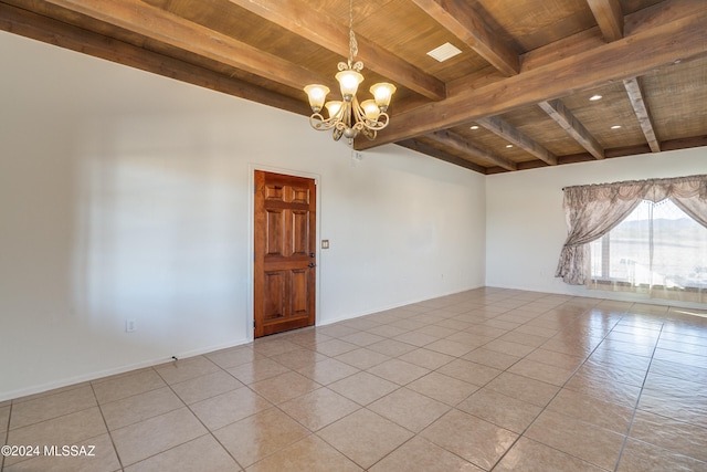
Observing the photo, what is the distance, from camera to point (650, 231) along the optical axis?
596 cm

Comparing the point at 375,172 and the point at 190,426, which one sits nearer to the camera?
the point at 190,426

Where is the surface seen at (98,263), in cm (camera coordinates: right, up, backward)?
(-231, -25, -290)

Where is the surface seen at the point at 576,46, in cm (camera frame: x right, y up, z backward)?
(202, 172, -290)

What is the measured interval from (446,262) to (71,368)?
6.18 metres

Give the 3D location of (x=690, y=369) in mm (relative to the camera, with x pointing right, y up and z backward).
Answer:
(3282, -1300, -3102)

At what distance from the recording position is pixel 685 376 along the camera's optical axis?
295cm

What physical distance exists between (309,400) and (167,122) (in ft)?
9.92

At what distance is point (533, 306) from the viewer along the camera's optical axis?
5820 millimetres

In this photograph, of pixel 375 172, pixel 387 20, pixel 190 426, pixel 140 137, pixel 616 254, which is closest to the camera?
pixel 190 426

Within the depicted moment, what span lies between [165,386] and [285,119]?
10.6 ft

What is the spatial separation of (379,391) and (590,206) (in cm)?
638

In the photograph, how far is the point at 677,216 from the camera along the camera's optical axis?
571 centimetres

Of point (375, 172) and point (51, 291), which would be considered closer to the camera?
point (51, 291)

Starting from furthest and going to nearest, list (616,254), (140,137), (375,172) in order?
(616,254), (375,172), (140,137)

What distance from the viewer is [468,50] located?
10.1ft

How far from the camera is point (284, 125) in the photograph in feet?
13.7

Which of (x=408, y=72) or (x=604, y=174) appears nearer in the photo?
(x=408, y=72)

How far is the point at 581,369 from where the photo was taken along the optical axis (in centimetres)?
310

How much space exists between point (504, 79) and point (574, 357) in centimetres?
304

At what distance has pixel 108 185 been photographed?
2951 millimetres

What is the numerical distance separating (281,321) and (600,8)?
4.32m

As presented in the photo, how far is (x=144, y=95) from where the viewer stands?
3.14 m
